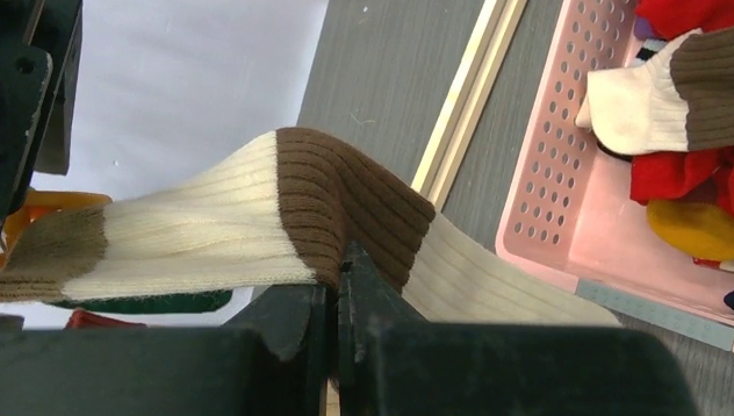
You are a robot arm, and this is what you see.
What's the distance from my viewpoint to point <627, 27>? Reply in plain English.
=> Relative to the camera, point <627, 27> sits at a depth of 0.388 metres.
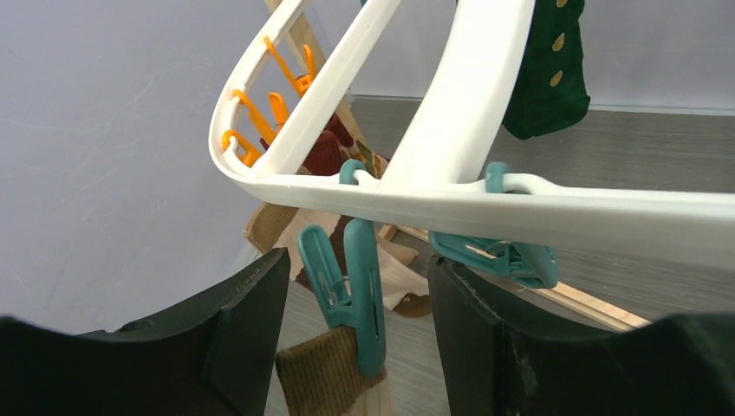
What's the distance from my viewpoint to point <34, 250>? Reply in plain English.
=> Relative to the camera, point <34, 250> sits at a depth of 0.455 metres.
